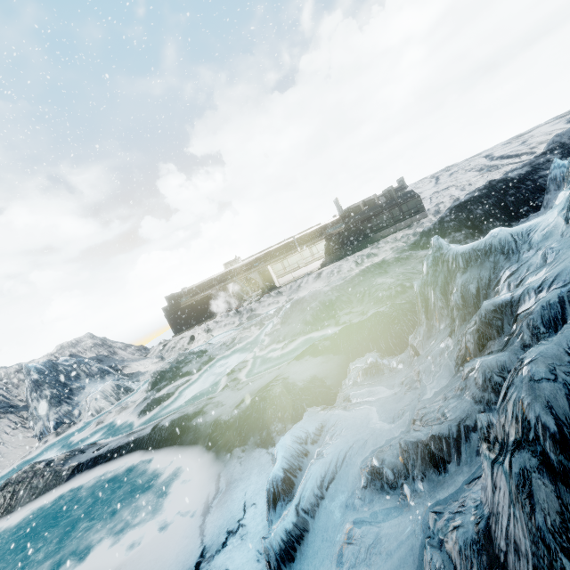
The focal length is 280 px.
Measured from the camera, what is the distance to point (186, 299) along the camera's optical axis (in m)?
34.9

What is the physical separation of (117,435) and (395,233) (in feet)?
100

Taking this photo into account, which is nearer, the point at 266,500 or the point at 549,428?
the point at 549,428

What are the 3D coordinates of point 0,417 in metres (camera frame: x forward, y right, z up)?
(20.27, -20.23, -9.40)

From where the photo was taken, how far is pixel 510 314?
366cm

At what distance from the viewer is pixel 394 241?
28.5 metres

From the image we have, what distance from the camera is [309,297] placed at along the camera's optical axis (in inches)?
699

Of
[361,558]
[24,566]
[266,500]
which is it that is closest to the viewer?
[361,558]

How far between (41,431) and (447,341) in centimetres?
2587

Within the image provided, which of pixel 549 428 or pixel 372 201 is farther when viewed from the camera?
pixel 372 201

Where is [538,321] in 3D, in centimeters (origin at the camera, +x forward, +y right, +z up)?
(311, 277, -40)

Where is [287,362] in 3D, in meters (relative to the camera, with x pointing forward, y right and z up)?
(13.17, 0.10, -3.56)

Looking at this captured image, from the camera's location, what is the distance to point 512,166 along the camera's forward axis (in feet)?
118

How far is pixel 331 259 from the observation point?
107 feet

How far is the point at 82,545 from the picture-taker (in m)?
7.70

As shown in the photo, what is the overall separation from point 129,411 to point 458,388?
18.4 meters

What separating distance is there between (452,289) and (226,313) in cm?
2686

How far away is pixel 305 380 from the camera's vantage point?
9156mm

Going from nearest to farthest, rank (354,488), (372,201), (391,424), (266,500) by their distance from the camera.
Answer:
1. (354,488)
2. (391,424)
3. (266,500)
4. (372,201)

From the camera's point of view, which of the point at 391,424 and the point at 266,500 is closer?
the point at 391,424

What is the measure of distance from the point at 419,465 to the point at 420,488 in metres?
0.24

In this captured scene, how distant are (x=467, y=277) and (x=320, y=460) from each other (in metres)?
4.25

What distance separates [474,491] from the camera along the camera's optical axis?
2.84 m
